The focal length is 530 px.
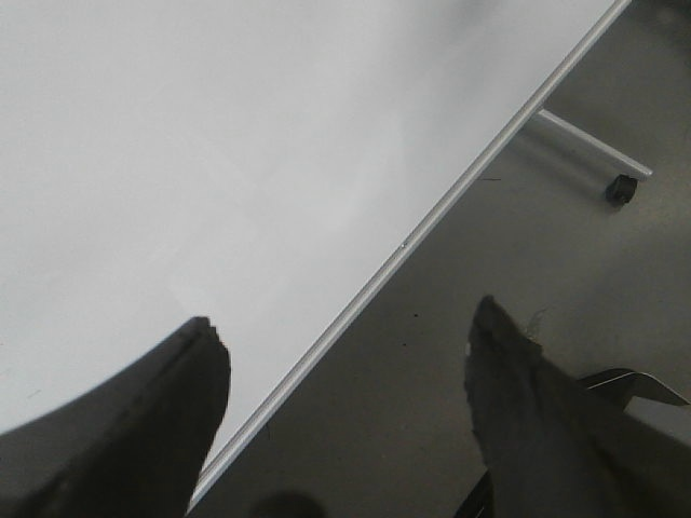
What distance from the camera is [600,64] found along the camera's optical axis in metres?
1.365

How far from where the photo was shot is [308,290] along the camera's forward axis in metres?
0.441

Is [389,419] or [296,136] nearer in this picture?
[296,136]

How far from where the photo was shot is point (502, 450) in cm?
9.7

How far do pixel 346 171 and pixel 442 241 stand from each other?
822 millimetres

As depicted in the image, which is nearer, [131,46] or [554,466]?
[554,466]

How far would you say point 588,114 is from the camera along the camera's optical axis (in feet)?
4.297

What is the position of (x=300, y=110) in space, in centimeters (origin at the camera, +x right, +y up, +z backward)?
(-3.3, 9.1, -38.5)

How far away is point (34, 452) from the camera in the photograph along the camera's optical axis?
6.9 cm

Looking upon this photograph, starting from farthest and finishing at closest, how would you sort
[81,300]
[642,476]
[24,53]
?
[81,300]
[24,53]
[642,476]

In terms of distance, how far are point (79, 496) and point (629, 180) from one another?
1335 mm

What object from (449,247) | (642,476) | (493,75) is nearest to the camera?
(642,476)

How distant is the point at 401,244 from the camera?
493 millimetres

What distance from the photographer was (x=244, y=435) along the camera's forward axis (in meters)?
0.442

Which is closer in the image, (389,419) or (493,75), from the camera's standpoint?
(493,75)

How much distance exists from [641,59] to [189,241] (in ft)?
4.570

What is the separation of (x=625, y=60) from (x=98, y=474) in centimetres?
156.7

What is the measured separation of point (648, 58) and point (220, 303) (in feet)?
4.563

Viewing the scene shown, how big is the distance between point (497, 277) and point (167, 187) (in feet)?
3.131

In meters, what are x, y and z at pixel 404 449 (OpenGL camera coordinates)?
(0.115, -0.426, -1.058)

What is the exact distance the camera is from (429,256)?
120.6 cm

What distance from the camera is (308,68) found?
0.379 meters

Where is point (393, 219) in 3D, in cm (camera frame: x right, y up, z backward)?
(4.3, 1.4, -47.7)
